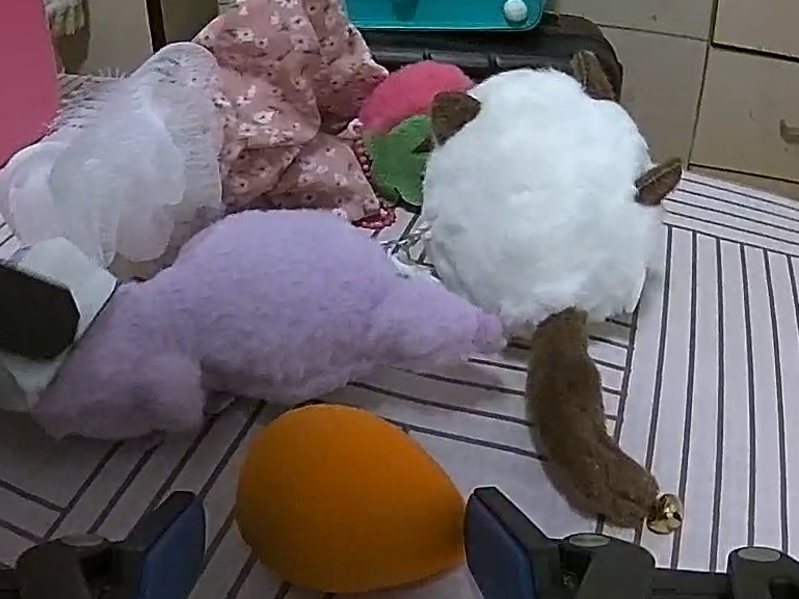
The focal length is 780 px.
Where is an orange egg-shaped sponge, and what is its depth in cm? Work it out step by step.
Location: (345, 507)
Edge pixels: (349, 407), (349, 592)
Span in pixels = 592 - 407 = 185 px
Physical span ≈ 3.8 cm
Distance = focal length · physical span / span in pixels = 780 · 3.8 / 185 = 16.0 cm
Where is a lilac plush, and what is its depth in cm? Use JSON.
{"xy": [276, 305], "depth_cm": 18.6}
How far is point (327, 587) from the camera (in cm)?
15.4
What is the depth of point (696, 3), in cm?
85.2
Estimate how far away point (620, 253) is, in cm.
19.5
